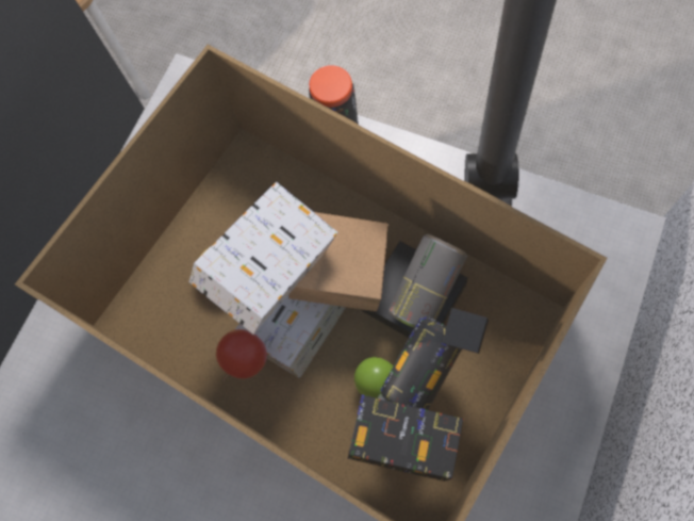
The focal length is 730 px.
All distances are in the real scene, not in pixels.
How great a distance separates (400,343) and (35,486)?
1.807ft

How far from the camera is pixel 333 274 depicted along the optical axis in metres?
0.989

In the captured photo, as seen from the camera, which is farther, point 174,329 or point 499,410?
point 174,329

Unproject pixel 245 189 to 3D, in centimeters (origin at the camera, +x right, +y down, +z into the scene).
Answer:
(-16.1, -11.3, 117.9)

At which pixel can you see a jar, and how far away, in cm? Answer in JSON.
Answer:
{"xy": [420, 367], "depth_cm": 93.1}

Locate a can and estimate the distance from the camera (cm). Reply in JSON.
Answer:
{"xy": [427, 280], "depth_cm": 98.0}

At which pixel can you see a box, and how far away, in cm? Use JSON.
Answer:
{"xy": [262, 257], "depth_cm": 90.8}

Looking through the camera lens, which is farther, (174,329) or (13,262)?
(13,262)

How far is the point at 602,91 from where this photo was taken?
2.149m

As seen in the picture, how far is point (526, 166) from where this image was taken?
2086mm

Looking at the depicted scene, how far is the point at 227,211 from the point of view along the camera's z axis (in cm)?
116.8

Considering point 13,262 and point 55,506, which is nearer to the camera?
point 55,506

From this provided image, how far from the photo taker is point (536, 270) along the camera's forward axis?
101.4cm

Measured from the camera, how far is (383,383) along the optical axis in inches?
39.43

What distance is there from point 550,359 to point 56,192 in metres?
0.993

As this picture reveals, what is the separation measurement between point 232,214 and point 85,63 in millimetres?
447

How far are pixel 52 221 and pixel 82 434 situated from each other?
0.511 metres

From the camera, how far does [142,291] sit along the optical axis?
1.134m

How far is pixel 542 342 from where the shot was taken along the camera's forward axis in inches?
41.83

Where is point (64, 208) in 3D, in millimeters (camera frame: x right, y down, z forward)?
(-543, -100, 1447)
